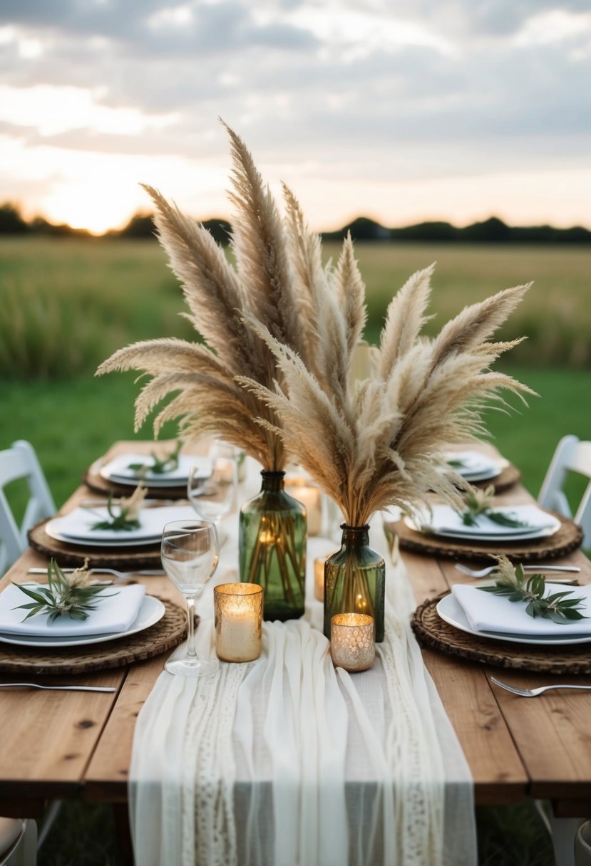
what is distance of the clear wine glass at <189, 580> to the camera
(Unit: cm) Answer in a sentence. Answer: From the viewpoint of this photo, the clear wine glass at <189, 580> is 187.8 cm away.
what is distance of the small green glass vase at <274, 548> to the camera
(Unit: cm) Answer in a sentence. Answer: From the viewpoint of this photo, the small green glass vase at <274, 548> is 208.0 cm away.
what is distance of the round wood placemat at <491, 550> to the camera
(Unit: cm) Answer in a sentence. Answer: From the viewpoint of this photo, the round wood placemat at <491, 550> is 239.4 cm away.
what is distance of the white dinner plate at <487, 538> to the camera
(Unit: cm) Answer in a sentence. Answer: From the viewpoint of this photo, the white dinner plate at <487, 538> is 242.6 cm away.
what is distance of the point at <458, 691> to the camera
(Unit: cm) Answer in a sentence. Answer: From the viewpoint of this photo, the point at <458, 691> is 182.9 cm away.
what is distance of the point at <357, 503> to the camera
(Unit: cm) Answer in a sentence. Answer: From the viewpoint of this photo, the point at <357, 503> is 194.5 cm away.
